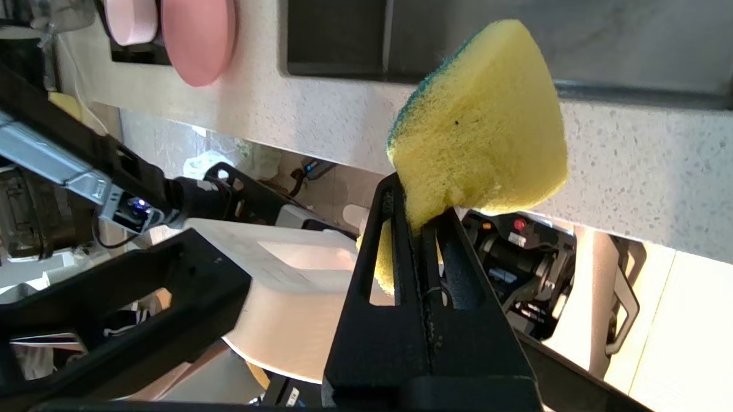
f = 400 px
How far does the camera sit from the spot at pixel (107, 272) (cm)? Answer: Approx. 29.5 cm.
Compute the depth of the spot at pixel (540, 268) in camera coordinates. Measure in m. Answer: Approx. 1.069 m.
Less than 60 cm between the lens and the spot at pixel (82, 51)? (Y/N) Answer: N.
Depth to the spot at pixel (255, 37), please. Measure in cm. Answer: Approx. 57.1 cm.
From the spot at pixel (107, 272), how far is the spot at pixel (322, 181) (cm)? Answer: Approx. 165.7 cm.
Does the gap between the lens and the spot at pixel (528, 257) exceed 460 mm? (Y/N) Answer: Y.
